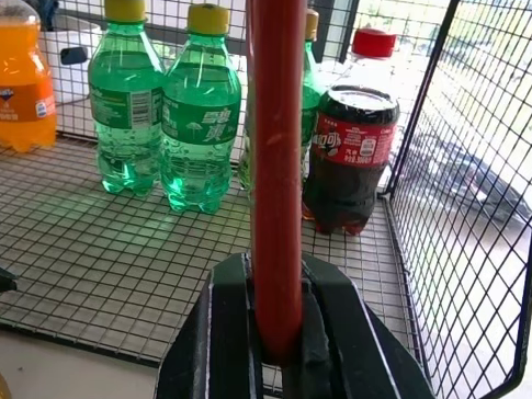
Question: The cap near (373, 43): how wide?
Answer: About 0.7 in.

Question: Please, the length of the cap near (373, 43)?
Answer: About 1.1 in.

Question: Find the depth of the cap near (373, 43).
Answer: About 11.7 in.

